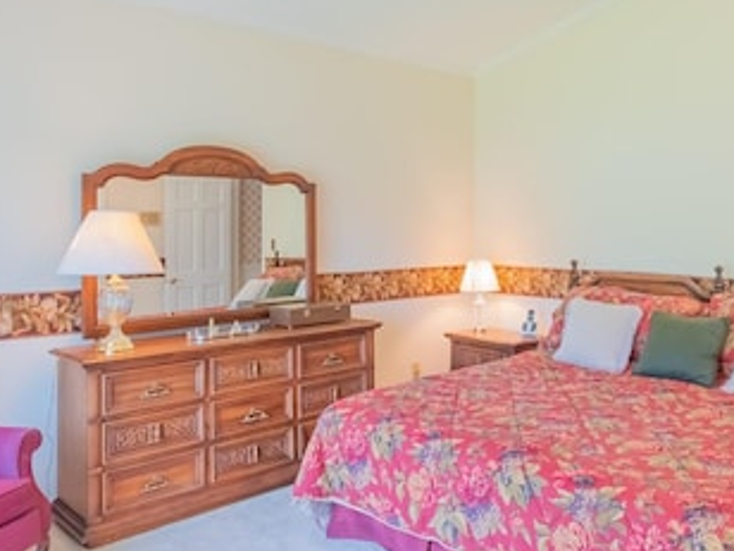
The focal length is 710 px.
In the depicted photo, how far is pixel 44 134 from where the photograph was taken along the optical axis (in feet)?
12.2

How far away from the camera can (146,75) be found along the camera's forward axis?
396cm

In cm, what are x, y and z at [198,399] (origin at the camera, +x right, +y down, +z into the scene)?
(-80, 60, 376)

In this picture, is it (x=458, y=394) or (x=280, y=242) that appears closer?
(x=458, y=394)

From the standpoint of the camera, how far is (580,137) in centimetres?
471

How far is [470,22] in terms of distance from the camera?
4.57m

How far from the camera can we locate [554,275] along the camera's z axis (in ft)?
16.3

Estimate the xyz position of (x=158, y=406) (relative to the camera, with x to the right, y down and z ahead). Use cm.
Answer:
(-96, 61, 364)

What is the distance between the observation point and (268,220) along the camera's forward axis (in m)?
4.45

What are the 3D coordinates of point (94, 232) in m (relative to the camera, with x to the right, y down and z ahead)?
(-1.25, -0.22, 3.54)

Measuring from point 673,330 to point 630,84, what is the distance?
69.2 inches

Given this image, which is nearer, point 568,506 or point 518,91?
point 568,506

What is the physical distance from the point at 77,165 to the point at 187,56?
2.79ft

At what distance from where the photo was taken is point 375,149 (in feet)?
16.2

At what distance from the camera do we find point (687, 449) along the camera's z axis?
8.19 feet

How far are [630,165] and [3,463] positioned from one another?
3688mm

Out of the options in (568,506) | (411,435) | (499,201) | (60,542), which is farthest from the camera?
(499,201)

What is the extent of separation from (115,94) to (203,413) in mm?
1717

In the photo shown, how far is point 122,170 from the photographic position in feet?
12.7

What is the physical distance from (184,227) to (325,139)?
3.63 ft

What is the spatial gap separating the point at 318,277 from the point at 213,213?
0.83m

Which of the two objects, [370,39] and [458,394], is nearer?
[458,394]

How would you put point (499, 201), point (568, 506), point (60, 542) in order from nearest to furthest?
point (568, 506) → point (60, 542) → point (499, 201)
